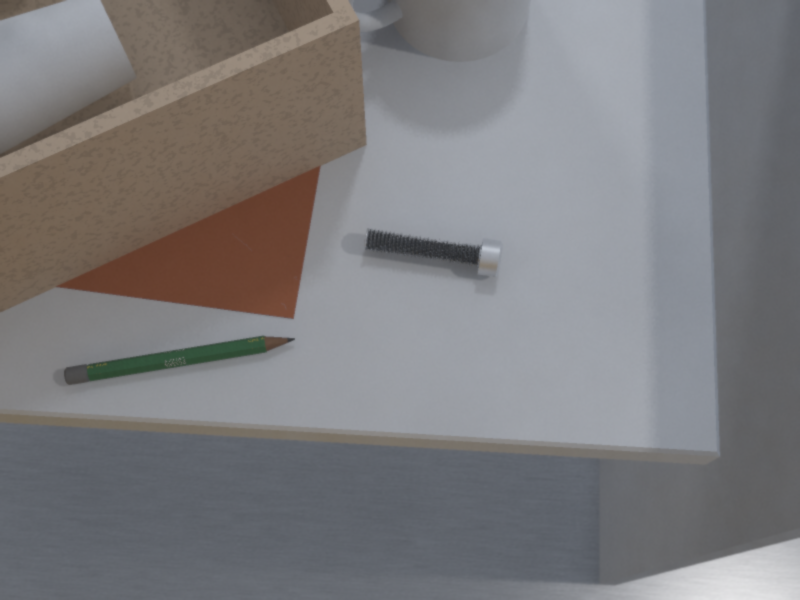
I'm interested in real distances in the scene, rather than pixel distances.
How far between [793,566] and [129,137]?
1.189 meters

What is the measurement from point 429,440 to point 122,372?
0.154 m

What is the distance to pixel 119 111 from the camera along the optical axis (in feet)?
1.447

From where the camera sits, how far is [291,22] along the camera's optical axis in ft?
1.856

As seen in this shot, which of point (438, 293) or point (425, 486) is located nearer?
point (438, 293)

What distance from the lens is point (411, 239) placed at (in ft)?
1.767

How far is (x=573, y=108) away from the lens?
57.6cm

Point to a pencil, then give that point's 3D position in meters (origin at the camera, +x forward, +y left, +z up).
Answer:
[172,359], at (0.524, 0.112, -0.029)

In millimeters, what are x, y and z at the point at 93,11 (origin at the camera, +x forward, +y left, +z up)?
(524, 151, 142)

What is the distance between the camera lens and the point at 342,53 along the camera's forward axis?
0.472m

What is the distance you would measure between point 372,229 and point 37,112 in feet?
0.574

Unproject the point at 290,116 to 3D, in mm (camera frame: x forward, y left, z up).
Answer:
(501, 51, 86)

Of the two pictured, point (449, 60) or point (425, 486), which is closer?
point (449, 60)

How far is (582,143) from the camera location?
0.569m

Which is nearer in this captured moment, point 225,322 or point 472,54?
point 225,322

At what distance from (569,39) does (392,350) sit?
0.202 m

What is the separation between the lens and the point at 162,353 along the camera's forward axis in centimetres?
52.6

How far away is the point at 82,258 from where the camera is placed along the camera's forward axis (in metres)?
0.530
